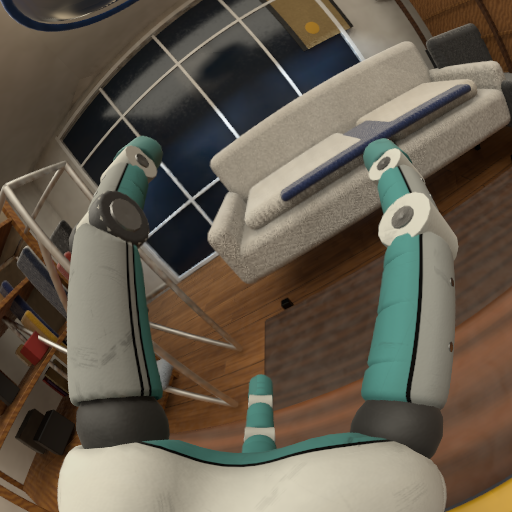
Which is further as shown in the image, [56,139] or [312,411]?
[56,139]

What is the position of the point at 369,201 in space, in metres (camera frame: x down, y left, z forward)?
(-0.286, -0.595, 1.262)

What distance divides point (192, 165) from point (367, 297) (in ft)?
8.783

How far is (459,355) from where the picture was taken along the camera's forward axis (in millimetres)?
177

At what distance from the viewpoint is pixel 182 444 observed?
3.7cm

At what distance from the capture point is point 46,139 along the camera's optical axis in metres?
2.604

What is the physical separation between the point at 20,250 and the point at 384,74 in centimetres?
304.0

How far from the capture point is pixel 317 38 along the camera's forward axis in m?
2.103

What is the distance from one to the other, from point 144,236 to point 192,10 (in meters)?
3.414

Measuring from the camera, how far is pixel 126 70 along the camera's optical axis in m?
2.292

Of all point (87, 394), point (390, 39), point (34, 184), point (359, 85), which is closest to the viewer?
point (87, 394)

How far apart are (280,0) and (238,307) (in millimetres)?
3284

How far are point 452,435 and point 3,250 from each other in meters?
2.517

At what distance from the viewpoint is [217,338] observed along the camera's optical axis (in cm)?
202.8

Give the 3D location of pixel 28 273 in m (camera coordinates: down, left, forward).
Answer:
(0.096, 1.245, 1.046)

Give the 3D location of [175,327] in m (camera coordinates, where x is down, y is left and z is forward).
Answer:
(0.781, 0.879, 2.690)

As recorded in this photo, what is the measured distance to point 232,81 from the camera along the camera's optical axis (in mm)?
2419

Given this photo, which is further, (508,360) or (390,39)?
(390,39)

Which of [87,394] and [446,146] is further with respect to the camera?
[446,146]

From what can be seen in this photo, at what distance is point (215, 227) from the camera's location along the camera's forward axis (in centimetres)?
142.5

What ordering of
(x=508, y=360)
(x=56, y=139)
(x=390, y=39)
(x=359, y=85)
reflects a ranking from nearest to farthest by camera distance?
(x=508, y=360) < (x=359, y=85) < (x=390, y=39) < (x=56, y=139)

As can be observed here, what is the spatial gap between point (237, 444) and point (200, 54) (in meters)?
3.222

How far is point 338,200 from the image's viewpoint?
1268 mm
